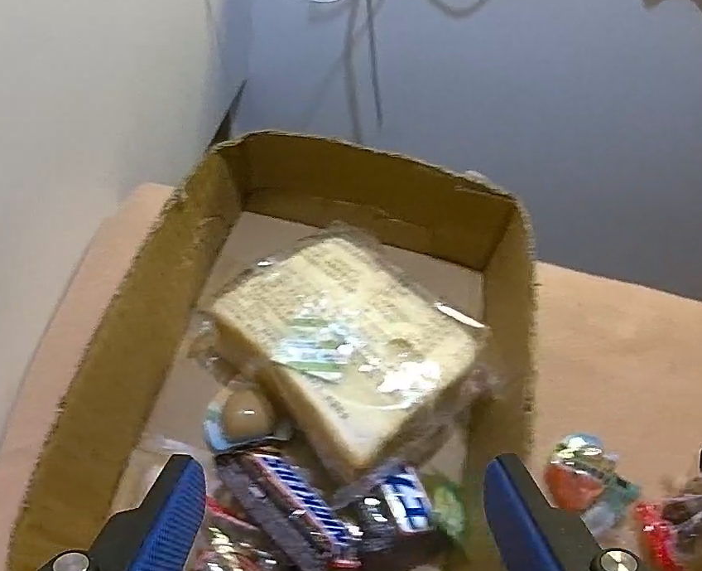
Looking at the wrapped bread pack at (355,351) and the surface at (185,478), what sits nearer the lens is the surface at (185,478).
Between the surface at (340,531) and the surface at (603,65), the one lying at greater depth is the surface at (603,65).
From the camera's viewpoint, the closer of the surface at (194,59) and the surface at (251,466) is the surface at (251,466).
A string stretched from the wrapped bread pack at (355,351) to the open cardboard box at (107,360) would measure 10.4 centimeters.
